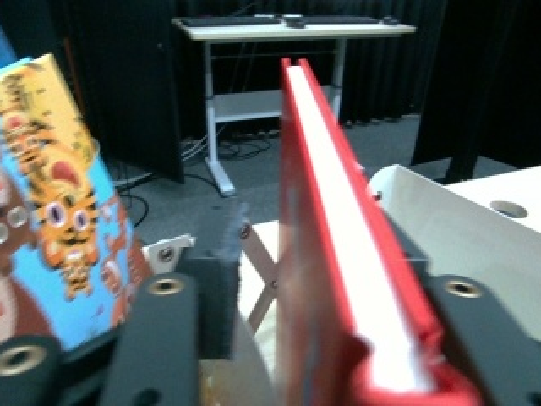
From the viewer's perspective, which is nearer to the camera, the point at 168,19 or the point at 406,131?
the point at 168,19

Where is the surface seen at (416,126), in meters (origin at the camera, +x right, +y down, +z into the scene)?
(1.089, -0.574, 2.770)

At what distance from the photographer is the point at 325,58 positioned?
7.489 feet

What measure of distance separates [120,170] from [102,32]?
73.1 centimetres

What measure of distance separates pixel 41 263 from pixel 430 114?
5.766 ft

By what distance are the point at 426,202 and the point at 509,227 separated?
0.167 ft

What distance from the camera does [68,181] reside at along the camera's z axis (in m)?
0.13

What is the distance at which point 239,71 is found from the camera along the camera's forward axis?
212.5 cm

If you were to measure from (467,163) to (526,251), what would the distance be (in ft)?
5.77

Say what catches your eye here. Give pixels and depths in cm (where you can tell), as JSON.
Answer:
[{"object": "tiger cover", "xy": [27, 220], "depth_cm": 10.8}, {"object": "red book", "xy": [327, 254]}]

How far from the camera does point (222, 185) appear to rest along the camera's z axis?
73.00 inches

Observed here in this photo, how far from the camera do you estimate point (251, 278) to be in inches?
15.62

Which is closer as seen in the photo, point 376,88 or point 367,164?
point 367,164

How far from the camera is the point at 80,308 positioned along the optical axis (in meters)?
0.12

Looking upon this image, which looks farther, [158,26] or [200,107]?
[200,107]

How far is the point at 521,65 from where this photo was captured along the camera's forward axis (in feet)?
4.95

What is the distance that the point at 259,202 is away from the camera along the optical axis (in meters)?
1.79

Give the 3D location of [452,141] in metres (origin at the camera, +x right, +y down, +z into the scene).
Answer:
(0.841, -0.286, 1.723)
